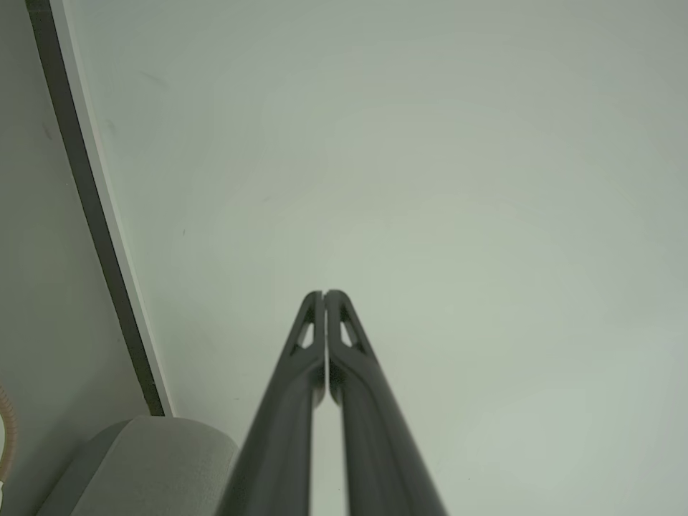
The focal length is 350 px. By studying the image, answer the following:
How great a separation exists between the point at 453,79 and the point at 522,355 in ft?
2.131

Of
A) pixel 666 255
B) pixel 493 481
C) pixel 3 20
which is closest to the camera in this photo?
pixel 3 20

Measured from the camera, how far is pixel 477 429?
38.71 inches

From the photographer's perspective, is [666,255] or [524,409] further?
[524,409]

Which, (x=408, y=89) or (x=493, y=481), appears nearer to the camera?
(x=408, y=89)

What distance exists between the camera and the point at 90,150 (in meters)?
0.608

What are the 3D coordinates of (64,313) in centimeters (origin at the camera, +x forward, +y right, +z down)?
(61.3, -53.7, 10.6)

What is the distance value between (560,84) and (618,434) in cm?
97.9

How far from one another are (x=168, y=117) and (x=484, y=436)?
3.681 ft

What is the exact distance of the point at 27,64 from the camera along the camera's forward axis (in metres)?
0.523

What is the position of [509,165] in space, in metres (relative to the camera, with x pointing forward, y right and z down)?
(0.674, 0.306, -0.170)

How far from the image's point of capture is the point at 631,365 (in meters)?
0.882

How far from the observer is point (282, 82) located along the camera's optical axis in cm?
59.1

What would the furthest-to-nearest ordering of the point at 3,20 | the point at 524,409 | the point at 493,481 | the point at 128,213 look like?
the point at 493,481 > the point at 524,409 > the point at 128,213 > the point at 3,20

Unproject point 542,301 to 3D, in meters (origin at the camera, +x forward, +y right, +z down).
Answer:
(0.804, 0.442, 0.098)

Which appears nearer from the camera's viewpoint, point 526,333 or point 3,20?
point 3,20

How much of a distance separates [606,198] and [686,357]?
522 mm

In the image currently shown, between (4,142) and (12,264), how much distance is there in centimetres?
19.0

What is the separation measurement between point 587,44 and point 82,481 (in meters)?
1.124

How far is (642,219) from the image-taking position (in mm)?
726

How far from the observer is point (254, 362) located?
859 millimetres

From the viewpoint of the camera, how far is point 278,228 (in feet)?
2.317

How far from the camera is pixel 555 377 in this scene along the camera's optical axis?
2.952 ft
